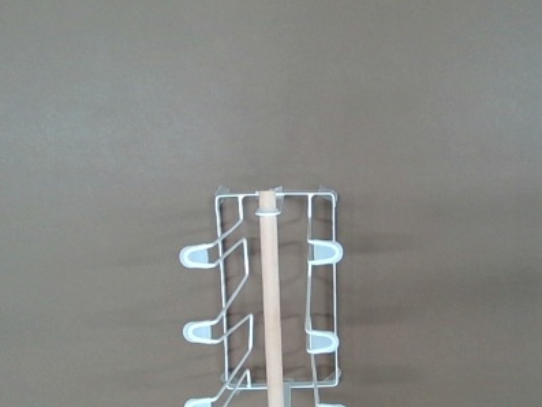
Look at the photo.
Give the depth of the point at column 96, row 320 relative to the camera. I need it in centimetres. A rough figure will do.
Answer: ~62cm
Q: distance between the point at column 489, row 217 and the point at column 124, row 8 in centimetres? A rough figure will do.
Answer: ~46cm
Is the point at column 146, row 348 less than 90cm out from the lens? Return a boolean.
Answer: true
